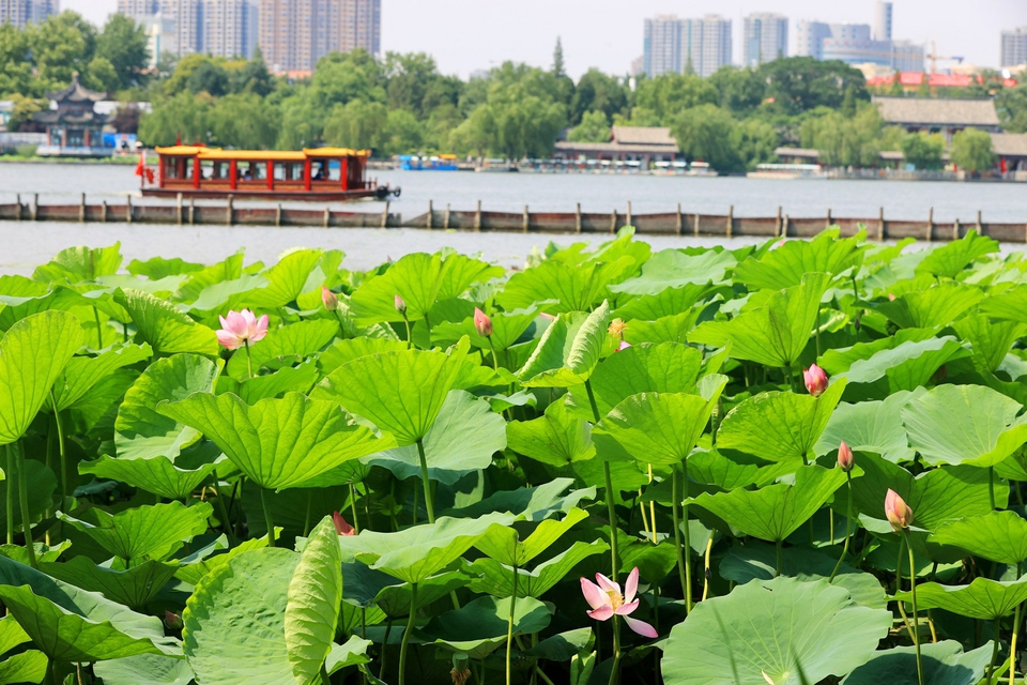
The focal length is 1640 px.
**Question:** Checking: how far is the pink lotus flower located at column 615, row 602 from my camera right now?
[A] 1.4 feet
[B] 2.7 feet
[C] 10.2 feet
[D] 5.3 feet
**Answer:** C

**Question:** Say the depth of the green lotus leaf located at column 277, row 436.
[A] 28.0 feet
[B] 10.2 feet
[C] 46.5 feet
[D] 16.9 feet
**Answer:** B

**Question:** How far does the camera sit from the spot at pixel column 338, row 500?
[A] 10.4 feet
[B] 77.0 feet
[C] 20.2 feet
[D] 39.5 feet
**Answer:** A

